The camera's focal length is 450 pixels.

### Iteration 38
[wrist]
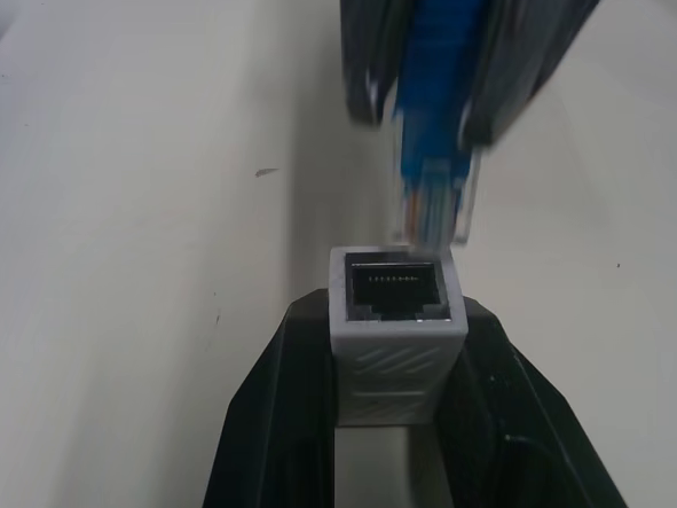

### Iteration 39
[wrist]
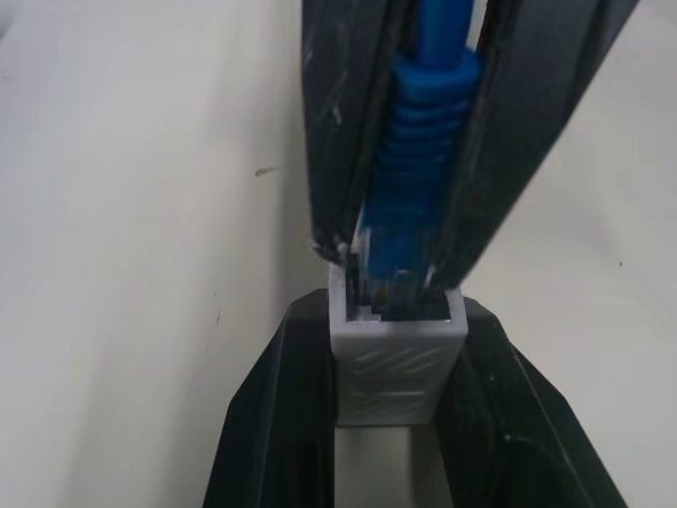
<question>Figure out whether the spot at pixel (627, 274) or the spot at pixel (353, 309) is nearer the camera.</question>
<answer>Should be the spot at pixel (353, 309).</answer>
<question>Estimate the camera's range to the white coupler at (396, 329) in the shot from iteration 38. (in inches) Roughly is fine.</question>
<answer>Looks like 3 in.</answer>
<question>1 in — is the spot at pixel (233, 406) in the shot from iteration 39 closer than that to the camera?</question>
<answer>No</answer>
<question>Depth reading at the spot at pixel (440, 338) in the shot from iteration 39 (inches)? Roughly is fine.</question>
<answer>3 in or so.</answer>
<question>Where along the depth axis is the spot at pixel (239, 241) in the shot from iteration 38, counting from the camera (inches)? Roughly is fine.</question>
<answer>5 in or so.</answer>
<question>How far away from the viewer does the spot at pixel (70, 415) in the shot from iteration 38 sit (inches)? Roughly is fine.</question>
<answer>4 in from the camera.</answer>
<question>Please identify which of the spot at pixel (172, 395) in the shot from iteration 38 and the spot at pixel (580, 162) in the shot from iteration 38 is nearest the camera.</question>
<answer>The spot at pixel (172, 395) in the shot from iteration 38 is the nearer one.</answer>
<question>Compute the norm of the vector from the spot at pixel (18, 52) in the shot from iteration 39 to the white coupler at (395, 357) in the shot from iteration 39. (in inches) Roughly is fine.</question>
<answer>About 7 in apart.</answer>
